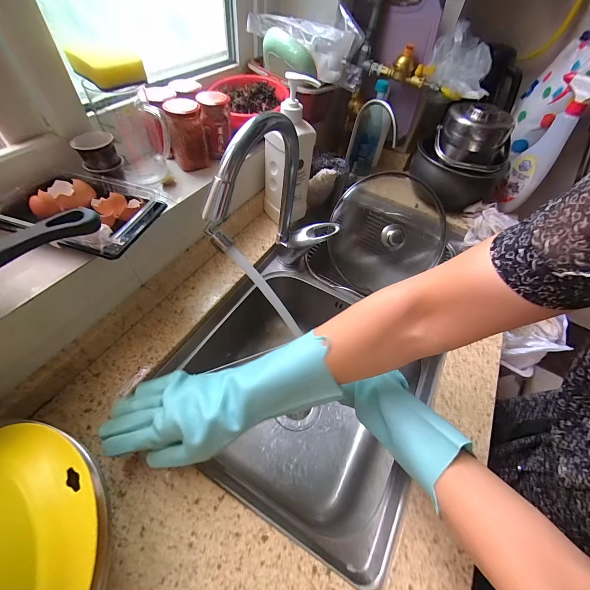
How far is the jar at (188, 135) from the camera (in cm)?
50.8
